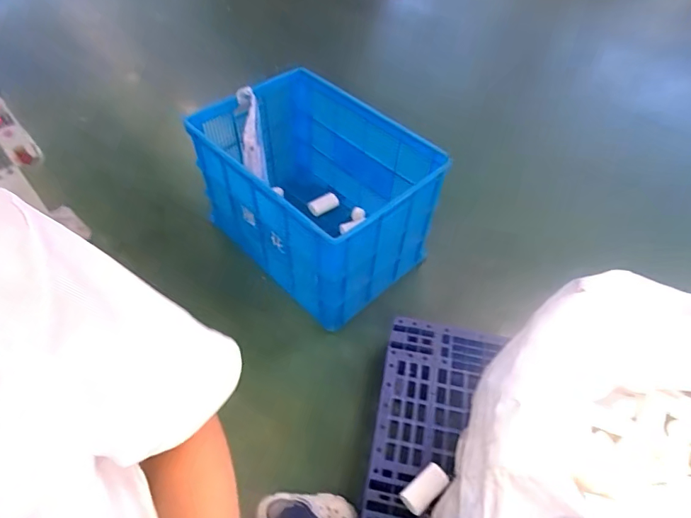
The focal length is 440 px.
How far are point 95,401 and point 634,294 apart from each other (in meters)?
1.30

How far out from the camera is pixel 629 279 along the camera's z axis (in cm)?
117.2

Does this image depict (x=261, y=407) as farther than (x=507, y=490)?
Yes

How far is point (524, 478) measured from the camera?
31.29 inches

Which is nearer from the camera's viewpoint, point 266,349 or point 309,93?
point 266,349

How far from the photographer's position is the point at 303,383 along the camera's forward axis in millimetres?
1435

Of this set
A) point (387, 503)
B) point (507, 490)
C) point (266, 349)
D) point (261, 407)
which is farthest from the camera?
point (266, 349)

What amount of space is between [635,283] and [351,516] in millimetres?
976

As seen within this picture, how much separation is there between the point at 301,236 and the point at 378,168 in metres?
0.52

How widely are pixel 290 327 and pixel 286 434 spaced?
36.6 centimetres

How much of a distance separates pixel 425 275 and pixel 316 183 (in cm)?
60.7

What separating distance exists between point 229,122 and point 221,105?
69mm

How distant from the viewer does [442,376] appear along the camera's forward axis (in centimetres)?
133.9

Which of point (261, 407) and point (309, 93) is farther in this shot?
point (309, 93)

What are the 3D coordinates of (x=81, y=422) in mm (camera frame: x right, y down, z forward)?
(-126, 78, 211)

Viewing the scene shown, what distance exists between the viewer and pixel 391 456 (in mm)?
1193

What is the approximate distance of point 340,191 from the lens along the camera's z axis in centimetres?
188.1

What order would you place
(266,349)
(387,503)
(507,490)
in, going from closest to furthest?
(507,490) < (387,503) < (266,349)

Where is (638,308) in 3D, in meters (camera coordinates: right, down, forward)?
(0.770, 0.130, 1.165)

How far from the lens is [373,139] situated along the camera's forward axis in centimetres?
159.9

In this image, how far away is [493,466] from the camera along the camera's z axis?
0.83 meters

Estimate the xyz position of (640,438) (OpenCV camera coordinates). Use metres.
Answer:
(0.722, 0.440, 1.084)

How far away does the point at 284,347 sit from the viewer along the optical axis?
1527 millimetres
